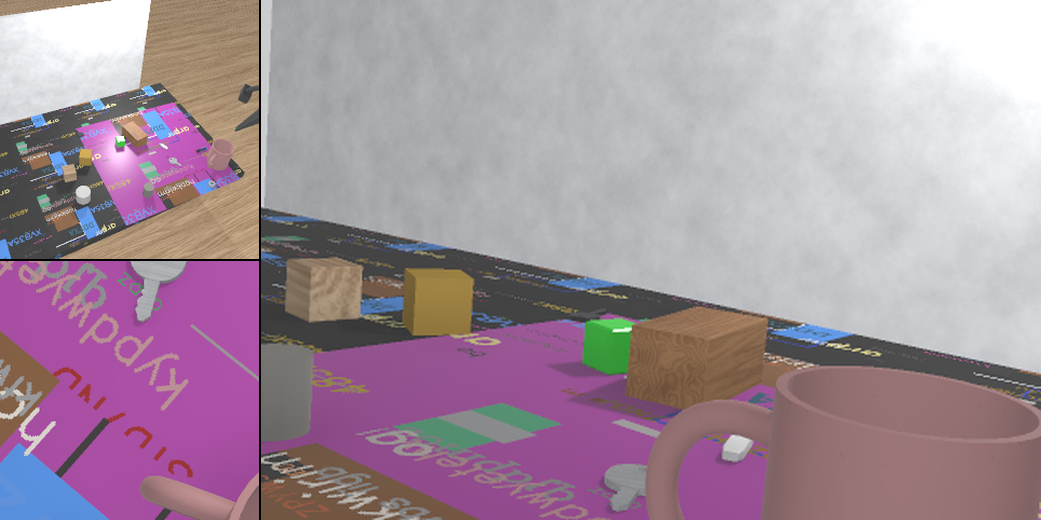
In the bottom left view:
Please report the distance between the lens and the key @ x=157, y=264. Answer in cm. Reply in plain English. About 33.2 centimeters.
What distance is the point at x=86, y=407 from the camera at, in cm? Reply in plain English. 32.5 centimeters, roughly.
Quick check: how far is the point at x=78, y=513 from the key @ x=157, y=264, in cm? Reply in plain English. Roughly 12.3 centimeters in a straight line.
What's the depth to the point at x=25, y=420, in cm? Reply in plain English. The depth is 32.7 centimeters.
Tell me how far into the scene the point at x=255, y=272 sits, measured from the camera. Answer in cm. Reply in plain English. Roughly 32.8 centimeters from the viewpoint.
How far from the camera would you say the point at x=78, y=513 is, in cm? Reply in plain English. Depth: 31.5 centimeters.
